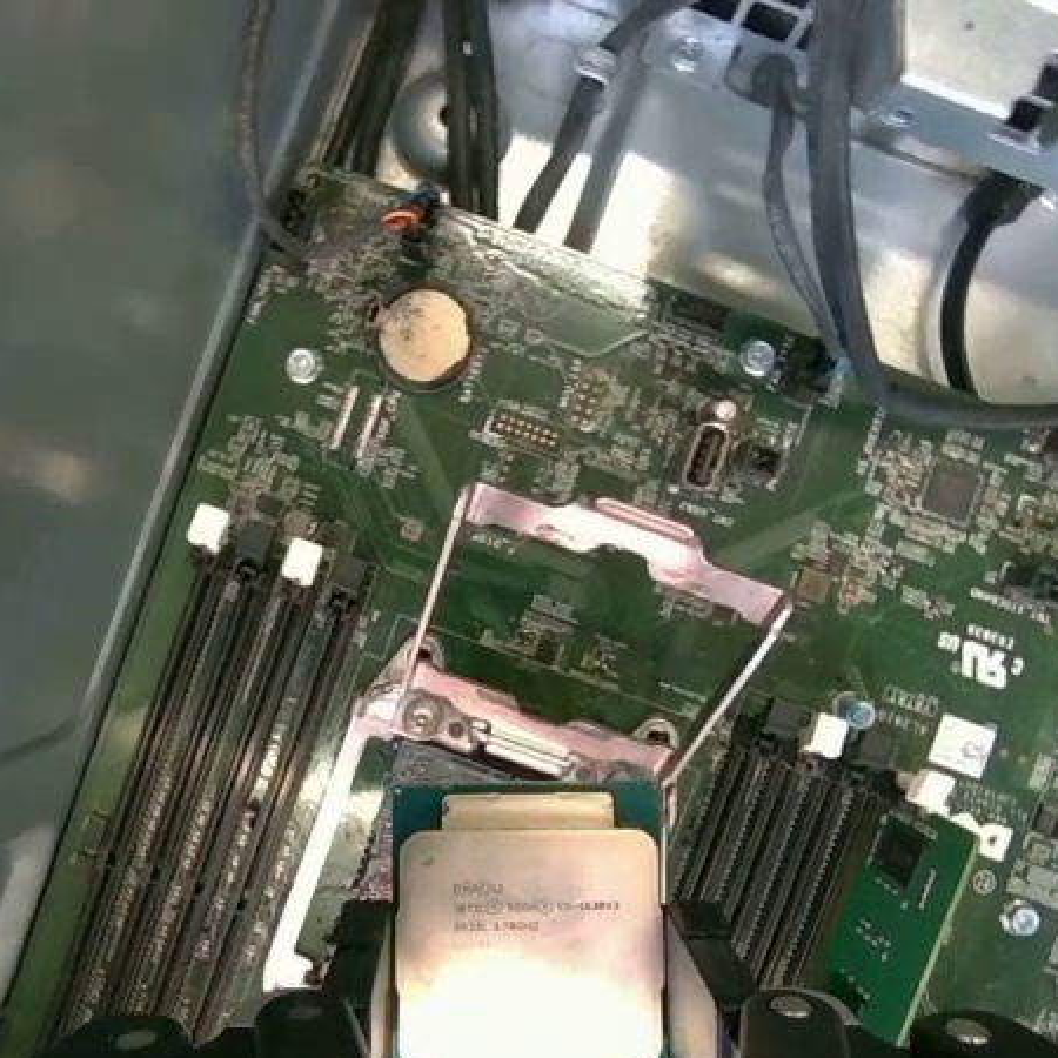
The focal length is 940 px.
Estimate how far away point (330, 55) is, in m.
0.206
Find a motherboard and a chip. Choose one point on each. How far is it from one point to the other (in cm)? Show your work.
Motherboard: pixel (953, 715), depth ≈ 21.0 cm
Chip: pixel (953, 483), depth ≈ 20.9 cm
Offset in the image plane ≈ 5.3 cm
Depth offset = 21.0 − 20.9 = 0.1 cm
Straight-line distance = √(offset in the image plane² + depth offset²) = √(5.3² + 0.1²) = 5.3 cm
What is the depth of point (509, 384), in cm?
20.8
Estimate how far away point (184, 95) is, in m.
0.150
